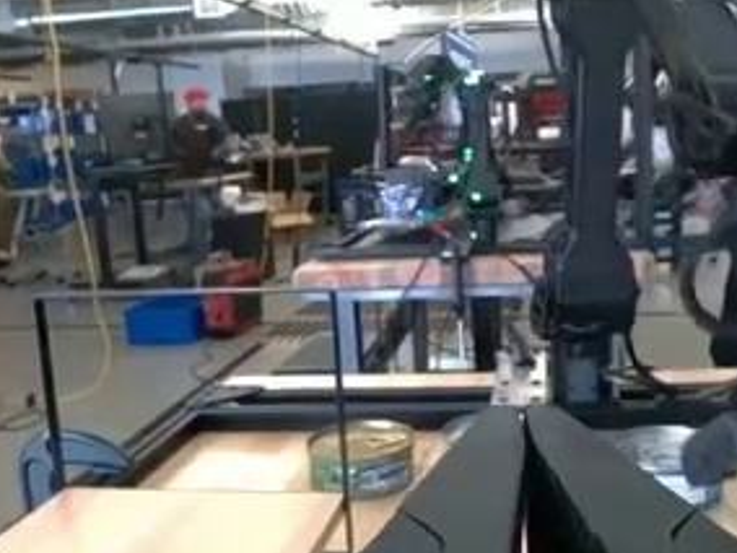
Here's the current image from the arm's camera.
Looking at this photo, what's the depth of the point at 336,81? 479.8 cm
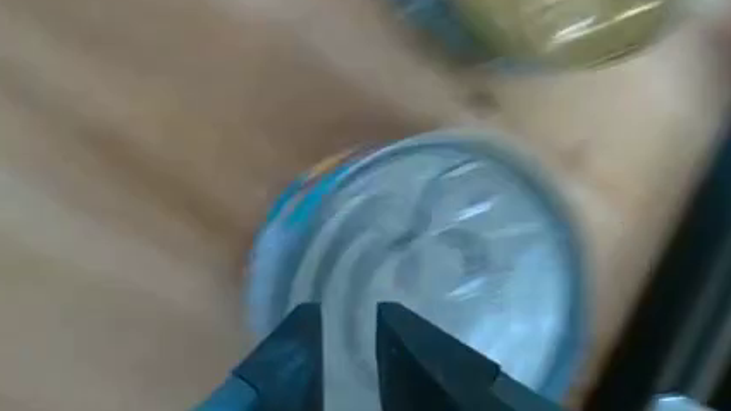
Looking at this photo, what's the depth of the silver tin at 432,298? 14.2 cm
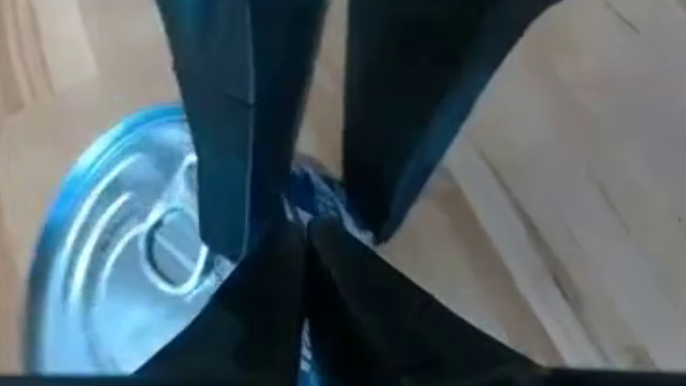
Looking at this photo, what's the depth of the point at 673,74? 19.8 cm
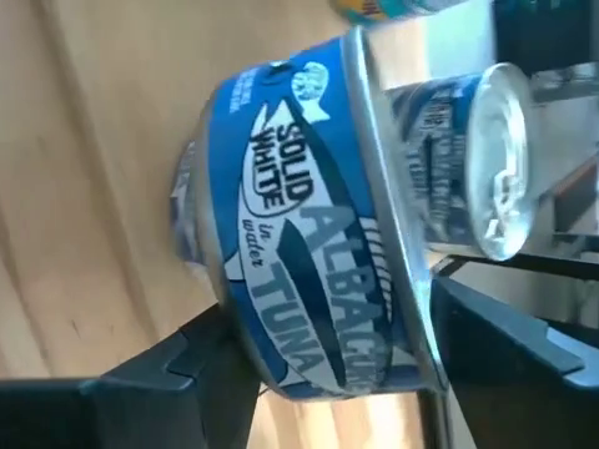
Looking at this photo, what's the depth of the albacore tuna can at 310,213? 7.7 cm
